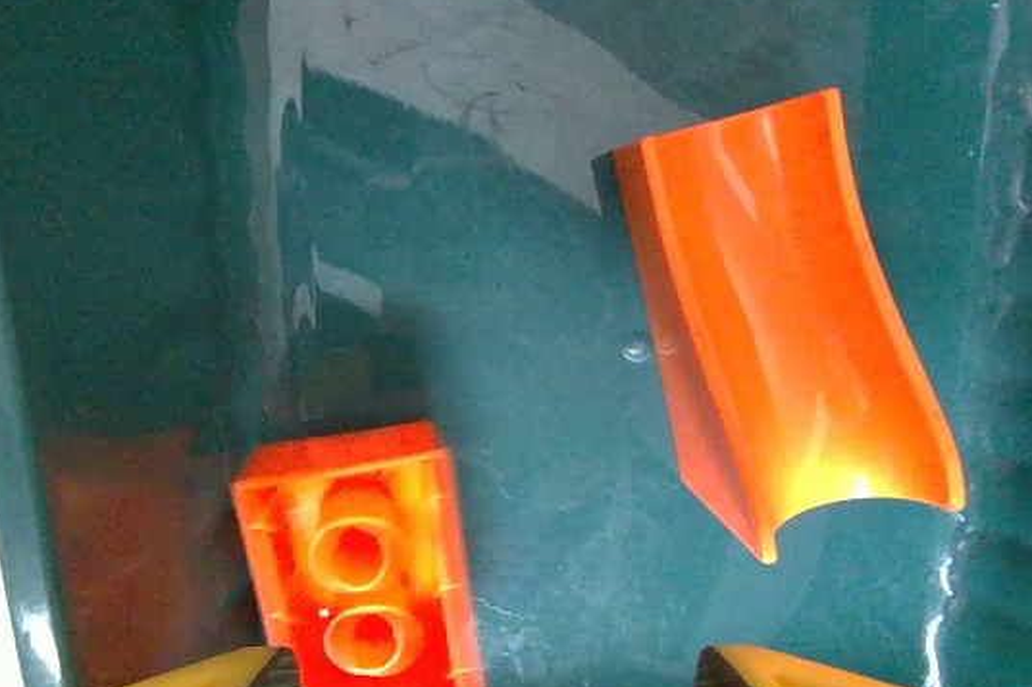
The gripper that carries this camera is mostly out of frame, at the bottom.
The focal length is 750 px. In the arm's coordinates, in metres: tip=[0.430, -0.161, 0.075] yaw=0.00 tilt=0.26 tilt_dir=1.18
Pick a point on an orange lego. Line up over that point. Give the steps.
Orange lego: at (347, 516)
Where the gripper would land: (475, 564)
Offset right in the image ≈ -0.020 m
Offset up in the image ≈ 0.011 m
Image right, in the arm's axes = (cos(yaw), sin(yaw)) = (cos(0.00), sin(0.00)) = (1.000, 0.000)
Image up, in the arm's axes = (-sin(yaw), cos(yaw)) = (0.000, 1.000)
Move = offset right × image right + offset up × image up = -0.020 × (1.000, 0.000) + 0.011 × (0.000, 1.000) = (-0.020, 0.011) m
Target = tip + move = (0.430, -0.161) + (-0.020, 0.011) = (0.410, -0.150) m
Distance to move = √((-0.020)² + 0.011²) = 0.023 m
Lined up before the move (within 0.02 m)? 0.023 ≥ 0.02, so no
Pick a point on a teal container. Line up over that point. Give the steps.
Teal container: at (278, 193)
Where the gripper would land: (475, 564)
Offset right in the image ≈ -0.031 m
Offset up in the image ≈ 0.063 m
Image right, in the arm's axes = (cos(yaw), sin(yaw)) = (cos(0.00), sin(0.00)) = (1.000, 0.000)
Image up, in the arm's axes = (-sin(yaw), cos(yaw)) = (0.000, 1.000)
Move = offset right × image right + offset up × image up = -0.031 × (1.000, 0.000) + 0.063 × (0.000, 1.000) = (-0.031, 0.063) m
Target = tip + move = (0.430, -0.161) + (-0.031, 0.063) = (0.399, -0.098) m
Distance to move = √((-0.031)² + 0.063²) = 0.070 m
Lined up before the move (within 0.02 m)? 0.070 ≥ 0.02, so no
